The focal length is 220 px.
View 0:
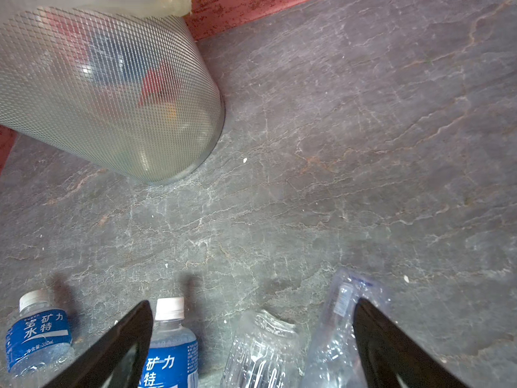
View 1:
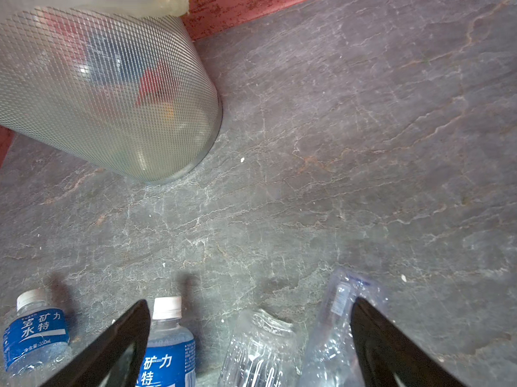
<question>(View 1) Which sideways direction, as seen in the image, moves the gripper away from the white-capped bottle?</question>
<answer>right</answer>
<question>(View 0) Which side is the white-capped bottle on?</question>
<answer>left</answer>
